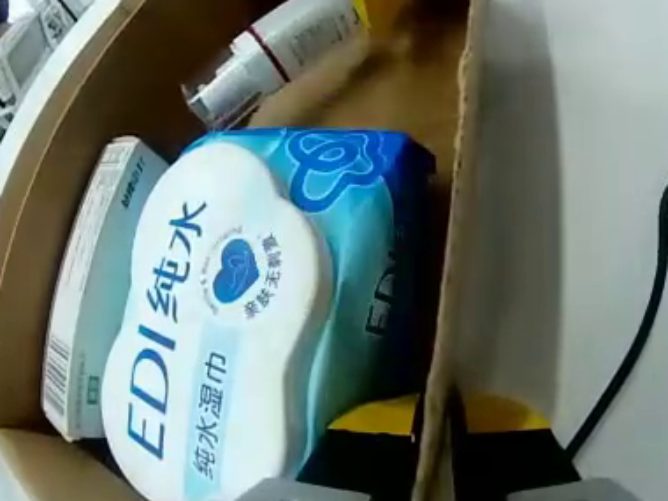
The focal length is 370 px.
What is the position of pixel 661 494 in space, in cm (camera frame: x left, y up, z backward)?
(-10.7, -9.3, -7.1)

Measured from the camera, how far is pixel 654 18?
0.127 meters

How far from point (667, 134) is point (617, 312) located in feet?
0.294

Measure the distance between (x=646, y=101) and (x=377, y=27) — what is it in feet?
0.431

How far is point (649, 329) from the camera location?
93 millimetres

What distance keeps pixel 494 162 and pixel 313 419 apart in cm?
11.7

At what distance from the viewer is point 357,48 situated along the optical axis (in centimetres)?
18.5

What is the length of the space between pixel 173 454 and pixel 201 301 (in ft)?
0.141

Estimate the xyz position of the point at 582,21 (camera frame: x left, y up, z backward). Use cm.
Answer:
(-13.1, 13.0, -14.4)

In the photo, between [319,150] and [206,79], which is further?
[206,79]

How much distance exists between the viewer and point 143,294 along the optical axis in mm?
101

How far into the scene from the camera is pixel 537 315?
0.113 metres

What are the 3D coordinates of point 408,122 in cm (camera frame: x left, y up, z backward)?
(-3.1, 5.7, -15.6)

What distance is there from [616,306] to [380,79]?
0.486 feet

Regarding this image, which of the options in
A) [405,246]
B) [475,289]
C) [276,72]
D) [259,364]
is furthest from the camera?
[276,72]

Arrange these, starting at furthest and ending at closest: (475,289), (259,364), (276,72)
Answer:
(276,72), (475,289), (259,364)

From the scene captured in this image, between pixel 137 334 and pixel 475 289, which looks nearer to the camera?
pixel 137 334

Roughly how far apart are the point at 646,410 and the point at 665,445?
1.8cm

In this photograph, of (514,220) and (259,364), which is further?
(514,220)

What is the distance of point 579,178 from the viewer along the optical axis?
0.121 meters

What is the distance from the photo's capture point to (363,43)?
186mm

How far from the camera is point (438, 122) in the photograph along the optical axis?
0.493 ft

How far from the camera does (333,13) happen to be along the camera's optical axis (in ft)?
0.441
